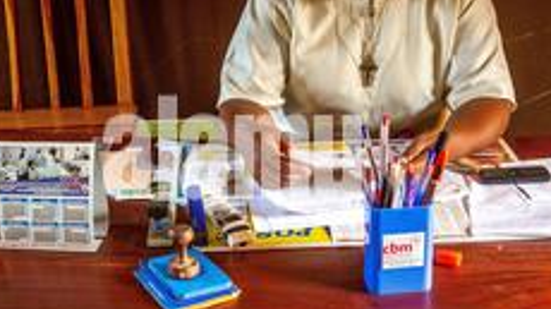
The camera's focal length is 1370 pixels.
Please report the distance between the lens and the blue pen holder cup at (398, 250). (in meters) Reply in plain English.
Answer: In camera coordinates, the blue pen holder cup at (398, 250) has a depth of 1.89 m.
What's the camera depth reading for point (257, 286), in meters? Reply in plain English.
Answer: Point (257, 286) appears at a camera distance of 1.96 m.
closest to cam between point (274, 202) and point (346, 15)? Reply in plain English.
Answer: Of point (274, 202) and point (346, 15), nearest the camera position is point (274, 202).
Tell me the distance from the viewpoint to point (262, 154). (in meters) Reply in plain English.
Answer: The scene depth at point (262, 154) is 2.29 m.
